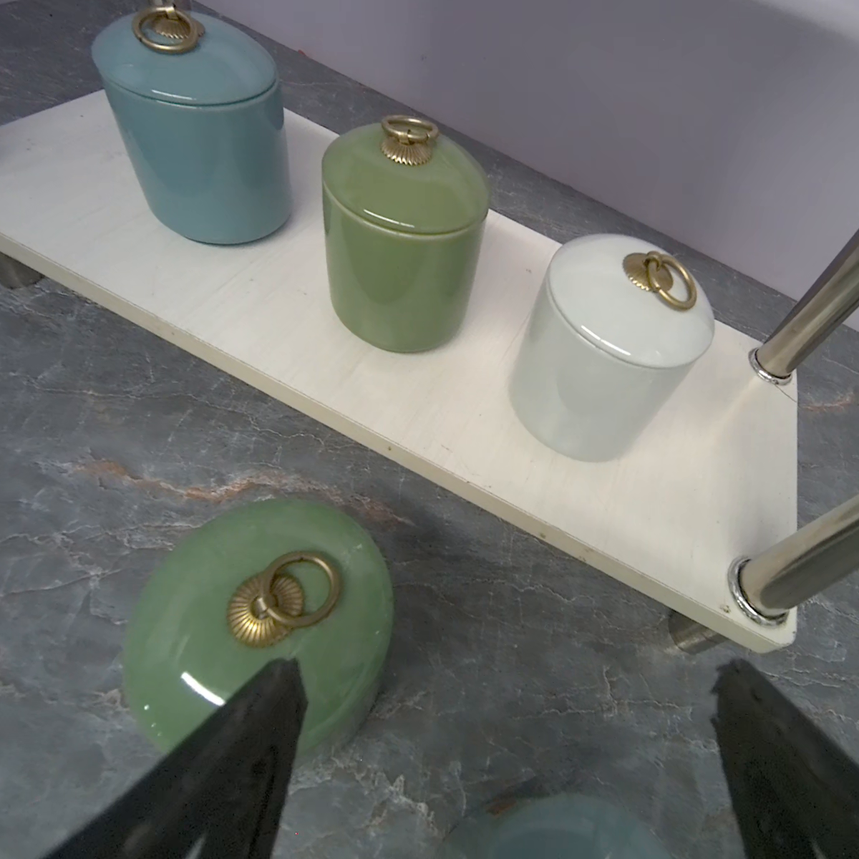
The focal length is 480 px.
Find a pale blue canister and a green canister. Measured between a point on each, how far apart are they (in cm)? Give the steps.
Pale blue canister: pixel (191, 79), depth ≈ 21.0 cm
Green canister: pixel (406, 186), depth ≈ 20.2 cm
Gap in the image plane ≈ 10.7 cm
Depth gap = 21.0 - 20.2 = 0.8 cm
Distance = sqrt(gap in the image plane^2 + depth gap^2) = sqrt(10.7^2 + 0.8^2) = 10.7 cm
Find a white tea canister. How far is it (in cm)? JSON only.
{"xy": [620, 323], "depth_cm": 18.8}
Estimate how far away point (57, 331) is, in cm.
29.2
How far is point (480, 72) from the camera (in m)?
0.50
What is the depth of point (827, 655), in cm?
29.5
